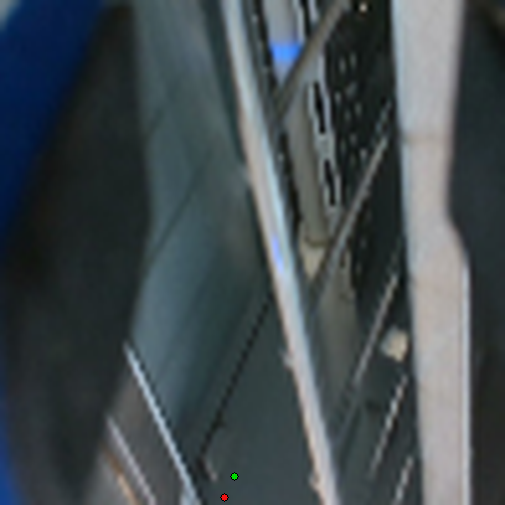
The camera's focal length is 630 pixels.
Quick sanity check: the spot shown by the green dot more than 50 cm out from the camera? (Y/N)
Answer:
N
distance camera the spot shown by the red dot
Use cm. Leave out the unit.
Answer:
21.5
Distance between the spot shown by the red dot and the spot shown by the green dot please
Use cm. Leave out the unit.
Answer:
0.6
